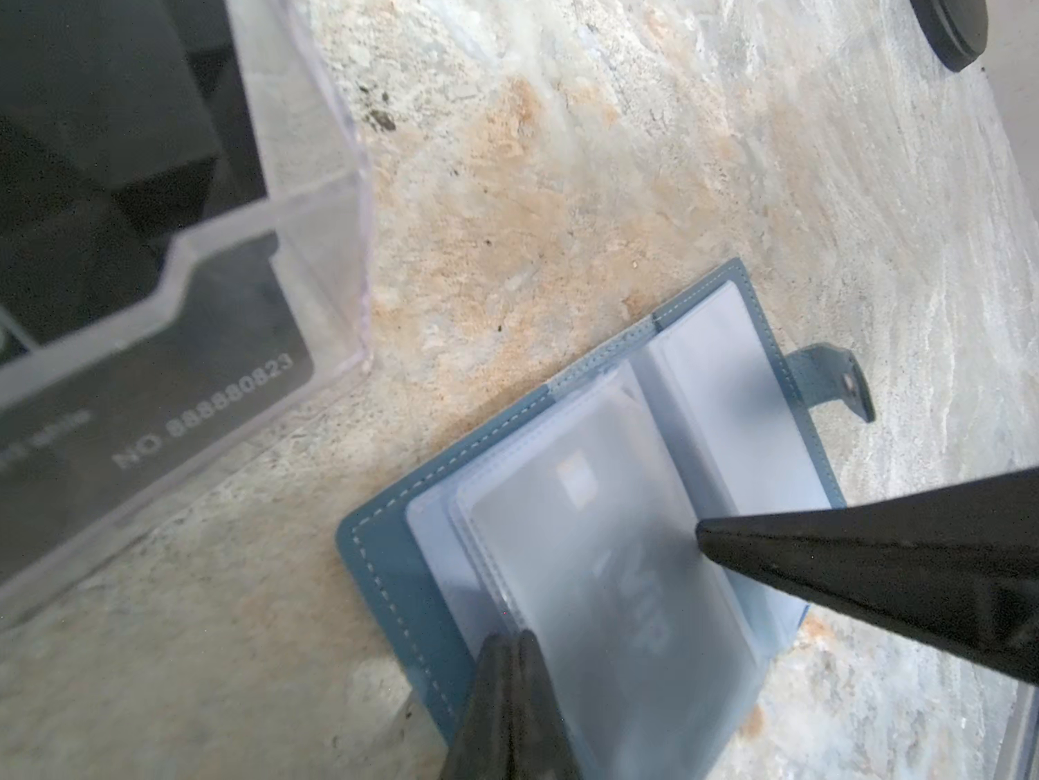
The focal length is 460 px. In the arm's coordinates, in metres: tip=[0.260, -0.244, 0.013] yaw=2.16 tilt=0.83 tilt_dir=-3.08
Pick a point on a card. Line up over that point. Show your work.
Card: at (608, 560)
Where the gripper would land: (480, 647)
Gap right in the picture ≈ 0.028 m
Gap up in the picture ≈ 0.016 m
Picture right, in the arm's axes = (cos(yaw), sin(yaw)) = (cos(2.16), sin(2.16)) = (-0.556, 0.831)
Picture up, in the arm's axes = (-sin(yaw), cos(yaw)) = (-0.831, -0.556)
Move = gap right × picture right + gap up × picture up = 0.028 × (-0.556, 0.831) + 0.016 × (-0.831, -0.556) = (-0.029, 0.014) m
New position = tip + move = (0.260, -0.244) + (-0.029, 0.014) = (0.231, -0.230) m
Length of the move = √((-0.029)² + 0.014²) = 0.032 m
Lined up before the move (within 0.02 m)? 0.032 ≥ 0.02, so no
